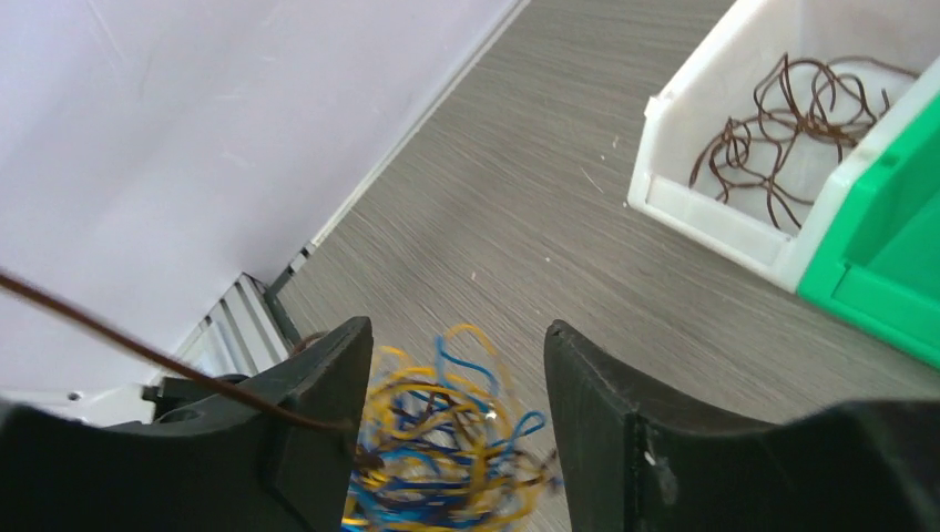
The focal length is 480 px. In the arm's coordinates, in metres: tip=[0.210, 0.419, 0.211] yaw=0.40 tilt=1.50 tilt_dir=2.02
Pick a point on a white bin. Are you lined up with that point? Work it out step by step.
White bin: at (824, 30)
Spot straight below the gripper: (628, 461)
Offset right in the image ≈ 0.192 m
Offset up in the image ≈ 0.244 m
Image right, in the arm's axes = (cos(yaw), sin(yaw)) = (cos(0.40), sin(0.40)) = (0.921, 0.389)
Image up, in the arm's axes = (-sin(yaw), cos(yaw)) = (-0.389, 0.921)
Move = offset right * image right + offset up * image up = 0.192 * (0.921, 0.389) + 0.244 * (-0.389, 0.921) = (0.082, 0.299) m
Goal = tip + move = (0.210, 0.419) + (0.082, 0.299) = (0.292, 0.718) m
Length of the move = sqrt(0.082^2 + 0.299^2) = 0.310 m
Lined up (within 0.02 m)? 0.310 >= 0.02, so no
